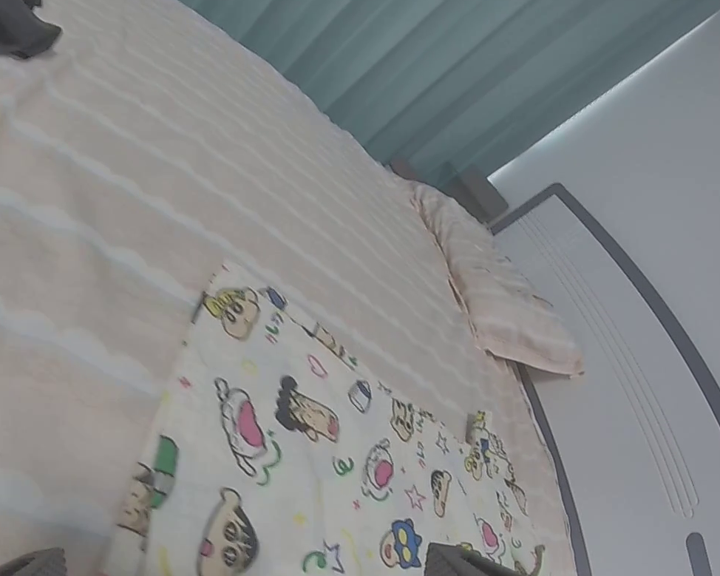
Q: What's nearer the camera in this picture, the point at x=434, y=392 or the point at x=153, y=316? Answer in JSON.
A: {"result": "point at x=153, y=316"}
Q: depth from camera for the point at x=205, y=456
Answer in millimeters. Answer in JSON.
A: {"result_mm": 173}
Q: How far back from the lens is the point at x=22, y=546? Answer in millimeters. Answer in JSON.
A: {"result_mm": 81}
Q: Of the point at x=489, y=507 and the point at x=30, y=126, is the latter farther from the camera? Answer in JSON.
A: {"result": false}
